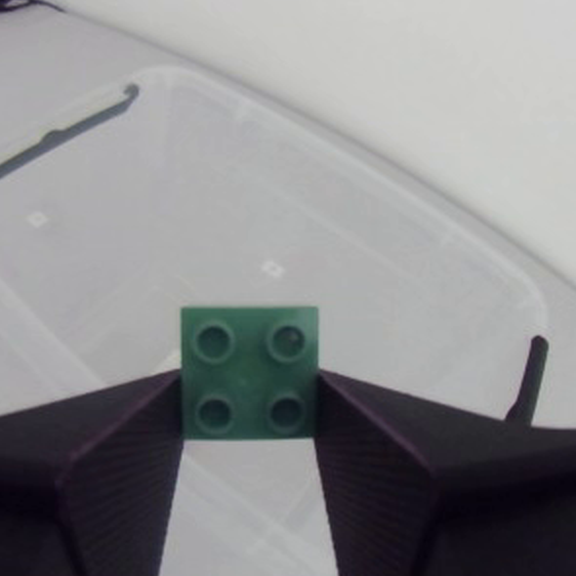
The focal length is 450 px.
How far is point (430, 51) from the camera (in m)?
0.46
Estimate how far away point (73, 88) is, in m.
0.55
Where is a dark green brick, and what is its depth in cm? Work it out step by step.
Location: (250, 377)
Edge pixels: (249, 307), (249, 440)
Size in the image = 440 - 307 = 133 px
True size ≈ 3.1 cm
Depth = focal length · true size / size in the image = 450 · 3.1 / 133 = 10.5 cm
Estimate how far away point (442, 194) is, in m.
0.56
